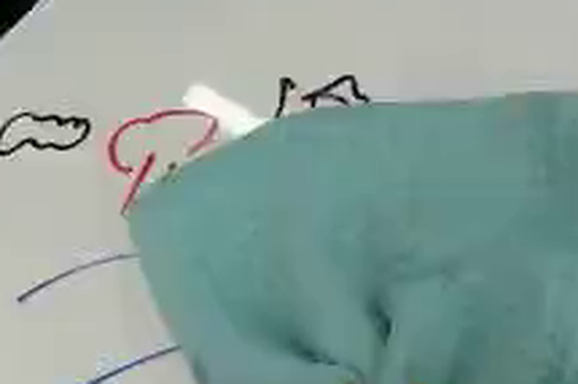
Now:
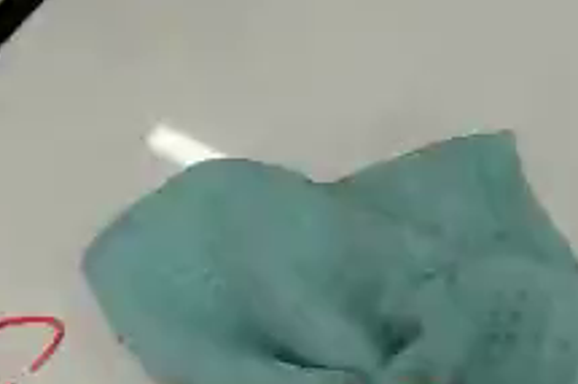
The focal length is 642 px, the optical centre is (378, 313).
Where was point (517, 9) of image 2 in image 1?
out of view
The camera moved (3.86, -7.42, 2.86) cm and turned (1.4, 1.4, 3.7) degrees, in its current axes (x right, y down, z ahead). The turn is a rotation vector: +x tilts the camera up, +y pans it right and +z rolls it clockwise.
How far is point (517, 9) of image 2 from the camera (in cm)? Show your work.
Match in image 1: out of view, so can't triangulate
Depth by eye ~ 29.6 cm
